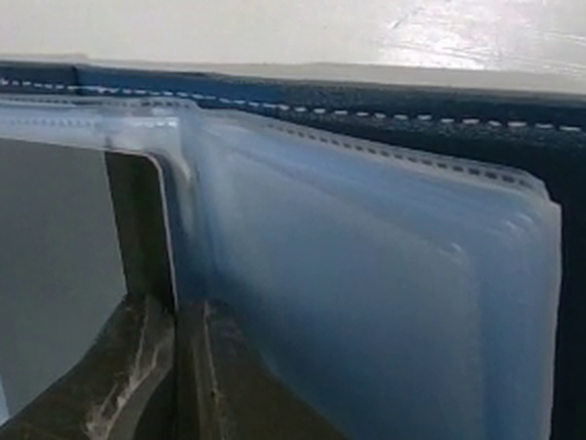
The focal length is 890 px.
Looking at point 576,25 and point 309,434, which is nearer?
point 309,434

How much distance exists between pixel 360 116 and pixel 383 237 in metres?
0.017

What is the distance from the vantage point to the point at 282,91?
5.13 inches

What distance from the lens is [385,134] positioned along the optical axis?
0.122 meters

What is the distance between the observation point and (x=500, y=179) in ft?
0.371

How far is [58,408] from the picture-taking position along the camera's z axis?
0.091 m

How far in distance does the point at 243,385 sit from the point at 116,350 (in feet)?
0.065

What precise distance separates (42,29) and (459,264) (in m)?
0.087

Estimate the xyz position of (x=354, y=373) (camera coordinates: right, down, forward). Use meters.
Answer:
(0.008, 0.022, 0.129)

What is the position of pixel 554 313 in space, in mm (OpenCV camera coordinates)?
(32, 11, 114)

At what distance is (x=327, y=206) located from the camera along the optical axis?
0.403 feet

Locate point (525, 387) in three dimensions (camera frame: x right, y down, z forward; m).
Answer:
(0.029, 0.021, 0.116)

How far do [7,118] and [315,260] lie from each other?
7.0 cm

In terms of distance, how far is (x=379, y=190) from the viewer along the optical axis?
118mm

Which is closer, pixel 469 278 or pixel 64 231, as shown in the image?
pixel 469 278

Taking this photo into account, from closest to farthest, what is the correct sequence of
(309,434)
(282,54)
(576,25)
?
(309,434)
(576,25)
(282,54)

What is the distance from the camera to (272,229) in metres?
0.130

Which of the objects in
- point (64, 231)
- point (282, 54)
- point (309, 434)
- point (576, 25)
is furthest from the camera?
point (64, 231)

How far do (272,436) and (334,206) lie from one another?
0.144ft

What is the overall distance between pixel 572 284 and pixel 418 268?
19 mm

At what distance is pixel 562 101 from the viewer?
111mm

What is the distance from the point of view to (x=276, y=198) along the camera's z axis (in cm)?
12.8

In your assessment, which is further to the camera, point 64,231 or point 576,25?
point 64,231
